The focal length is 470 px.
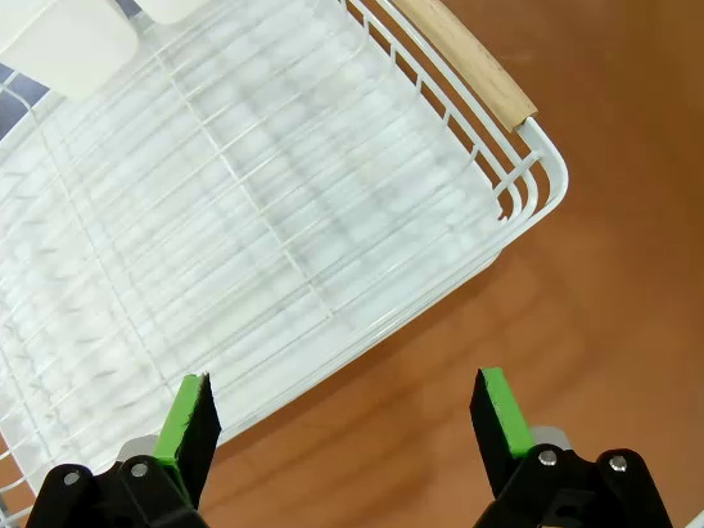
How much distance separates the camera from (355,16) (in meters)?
0.306

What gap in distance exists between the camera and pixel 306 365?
288 mm

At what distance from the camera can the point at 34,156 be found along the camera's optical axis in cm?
32.4

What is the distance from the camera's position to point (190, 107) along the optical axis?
311 mm

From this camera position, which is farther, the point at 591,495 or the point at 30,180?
the point at 30,180

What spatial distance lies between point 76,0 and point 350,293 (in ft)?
0.786

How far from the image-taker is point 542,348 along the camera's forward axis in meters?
0.279

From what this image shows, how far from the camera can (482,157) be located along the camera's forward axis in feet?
0.950

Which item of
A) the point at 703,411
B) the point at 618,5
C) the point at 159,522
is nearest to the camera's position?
the point at 159,522

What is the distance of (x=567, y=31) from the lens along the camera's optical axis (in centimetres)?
29.6

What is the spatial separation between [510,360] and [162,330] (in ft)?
0.757

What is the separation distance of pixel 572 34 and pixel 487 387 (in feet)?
0.972

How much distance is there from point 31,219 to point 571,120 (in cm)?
42.3

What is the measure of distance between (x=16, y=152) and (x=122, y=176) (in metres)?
0.132

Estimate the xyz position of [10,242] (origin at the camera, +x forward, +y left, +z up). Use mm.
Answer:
(320, 288, 17)

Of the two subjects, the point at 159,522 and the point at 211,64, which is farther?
the point at 211,64

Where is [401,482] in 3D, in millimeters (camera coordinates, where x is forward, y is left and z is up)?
(276, -32, -140)

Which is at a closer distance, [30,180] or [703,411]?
[703,411]

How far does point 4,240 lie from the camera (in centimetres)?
32.0

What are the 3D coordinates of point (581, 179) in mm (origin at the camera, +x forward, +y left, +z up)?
(286, -156, 56)

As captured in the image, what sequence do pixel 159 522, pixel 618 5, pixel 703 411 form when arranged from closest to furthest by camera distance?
pixel 159 522, pixel 703 411, pixel 618 5

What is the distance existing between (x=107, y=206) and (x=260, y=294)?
0.139 m

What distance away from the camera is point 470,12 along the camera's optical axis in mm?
304
